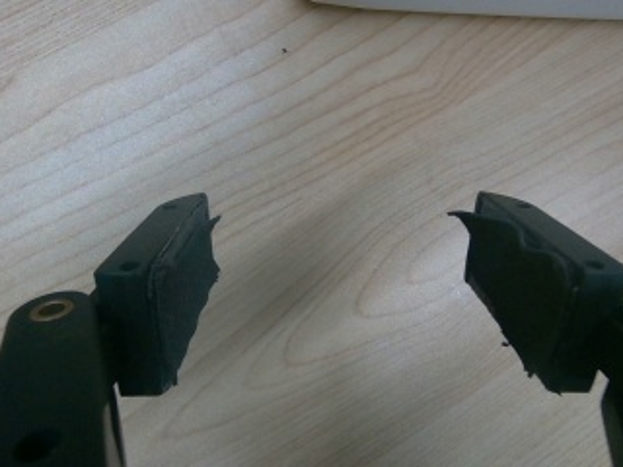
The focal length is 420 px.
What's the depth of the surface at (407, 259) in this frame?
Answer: About 15.4 cm from the camera.
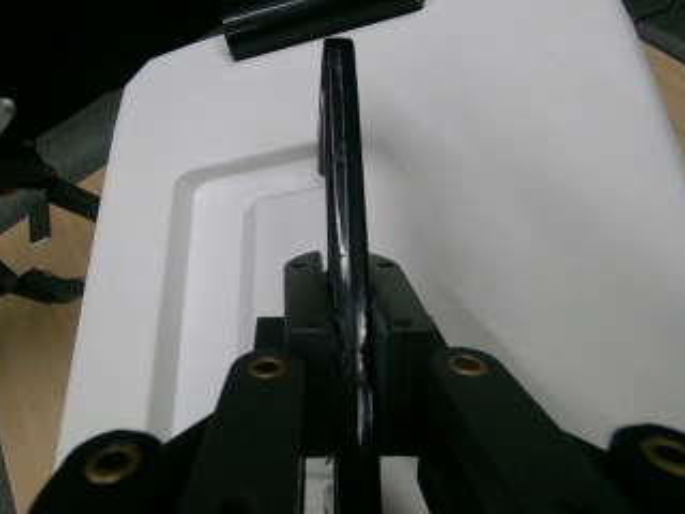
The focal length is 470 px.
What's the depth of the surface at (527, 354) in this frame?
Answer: About 9.7 cm from the camera.
